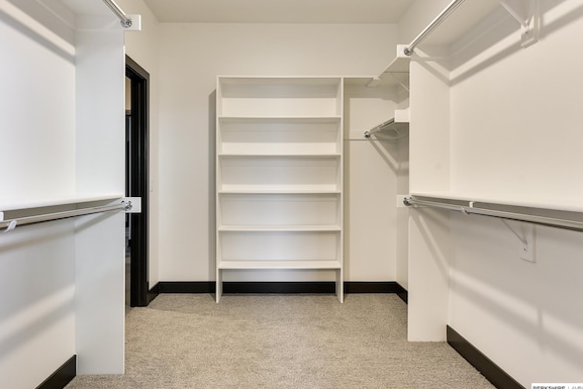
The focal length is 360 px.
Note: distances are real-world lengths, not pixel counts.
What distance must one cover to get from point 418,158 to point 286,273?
164cm

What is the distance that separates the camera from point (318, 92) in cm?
325

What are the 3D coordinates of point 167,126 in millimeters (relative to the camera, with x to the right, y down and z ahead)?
(-1128, -614, 3258)

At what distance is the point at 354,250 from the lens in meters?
3.37

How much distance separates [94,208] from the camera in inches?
62.9

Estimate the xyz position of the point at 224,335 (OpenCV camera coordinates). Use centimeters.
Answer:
(-44, 93, 240)

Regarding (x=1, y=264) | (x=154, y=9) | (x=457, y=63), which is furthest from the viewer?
(x=154, y=9)

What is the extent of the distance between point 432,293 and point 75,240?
2095 millimetres

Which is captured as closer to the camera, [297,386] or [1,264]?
[1,264]

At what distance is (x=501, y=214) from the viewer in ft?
4.63

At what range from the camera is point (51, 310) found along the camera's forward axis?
5.51ft

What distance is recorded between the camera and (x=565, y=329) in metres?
1.43

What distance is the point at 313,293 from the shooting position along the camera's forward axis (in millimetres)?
3317

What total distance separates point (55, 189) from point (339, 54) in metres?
2.55

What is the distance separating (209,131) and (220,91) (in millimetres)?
398

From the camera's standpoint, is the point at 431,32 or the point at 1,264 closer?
the point at 1,264

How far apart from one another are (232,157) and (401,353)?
1.99 m

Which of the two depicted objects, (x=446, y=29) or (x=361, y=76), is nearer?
(x=446, y=29)

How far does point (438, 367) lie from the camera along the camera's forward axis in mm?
2035

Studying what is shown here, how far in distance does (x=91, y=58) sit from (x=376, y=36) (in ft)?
7.99

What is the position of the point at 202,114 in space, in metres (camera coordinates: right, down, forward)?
(-0.81, -0.72, 3.26)

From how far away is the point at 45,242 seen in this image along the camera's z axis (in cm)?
163

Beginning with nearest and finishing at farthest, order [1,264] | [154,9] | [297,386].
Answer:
[1,264] < [297,386] < [154,9]
